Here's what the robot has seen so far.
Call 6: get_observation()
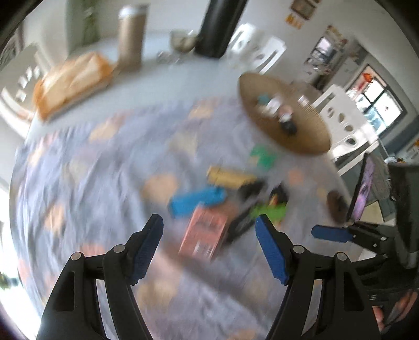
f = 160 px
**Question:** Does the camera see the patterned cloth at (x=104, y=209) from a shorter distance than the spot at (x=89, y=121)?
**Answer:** yep

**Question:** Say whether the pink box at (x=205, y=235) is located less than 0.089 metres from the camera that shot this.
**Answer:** nope

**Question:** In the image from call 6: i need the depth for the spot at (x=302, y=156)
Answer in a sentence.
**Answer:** The camera depth at the spot at (x=302, y=156) is 0.344 metres.

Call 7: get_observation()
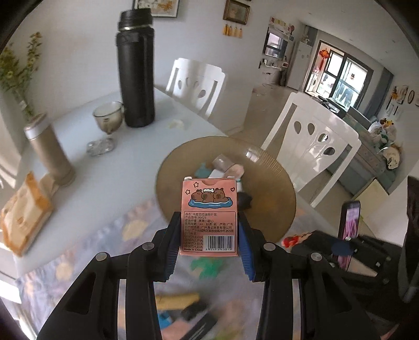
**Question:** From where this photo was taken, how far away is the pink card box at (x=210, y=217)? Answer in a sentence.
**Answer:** The pink card box at (x=210, y=217) lies at roughly 0.107 metres from the camera.

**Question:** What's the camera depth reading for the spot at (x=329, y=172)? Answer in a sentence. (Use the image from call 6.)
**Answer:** The depth of the spot at (x=329, y=172) is 0.358 metres.

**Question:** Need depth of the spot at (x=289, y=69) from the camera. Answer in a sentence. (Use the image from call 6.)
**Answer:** Seen from the camera, the spot at (x=289, y=69) lies at a depth of 1.247 metres.

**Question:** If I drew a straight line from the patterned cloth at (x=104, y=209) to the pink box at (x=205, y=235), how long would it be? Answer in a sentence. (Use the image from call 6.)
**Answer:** Taking depth into account, the patterned cloth at (x=104, y=209) and the pink box at (x=205, y=235) are 0.135 metres apart.

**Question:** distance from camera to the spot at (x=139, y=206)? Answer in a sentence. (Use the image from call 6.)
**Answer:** Measured from the camera, the spot at (x=139, y=206) is 0.195 metres away.

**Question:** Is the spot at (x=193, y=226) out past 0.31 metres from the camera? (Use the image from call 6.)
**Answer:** nope

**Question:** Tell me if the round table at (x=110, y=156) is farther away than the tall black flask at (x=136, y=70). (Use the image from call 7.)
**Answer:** yep

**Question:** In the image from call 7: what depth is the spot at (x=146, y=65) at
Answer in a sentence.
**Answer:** The camera is separated from the spot at (x=146, y=65) by 0.328 metres.

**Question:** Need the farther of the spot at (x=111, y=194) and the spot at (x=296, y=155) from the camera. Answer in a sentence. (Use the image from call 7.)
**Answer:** Depth comparison of the spot at (x=111, y=194) and the spot at (x=296, y=155): the farther is the spot at (x=296, y=155).

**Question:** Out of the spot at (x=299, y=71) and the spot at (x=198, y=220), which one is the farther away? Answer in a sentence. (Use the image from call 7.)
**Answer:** Between the spot at (x=299, y=71) and the spot at (x=198, y=220), the more distant from the lens is the spot at (x=299, y=71).

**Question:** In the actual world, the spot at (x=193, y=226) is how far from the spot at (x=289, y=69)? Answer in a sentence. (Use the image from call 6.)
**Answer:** As the crow flies, the spot at (x=193, y=226) to the spot at (x=289, y=69) is 1.786 metres.

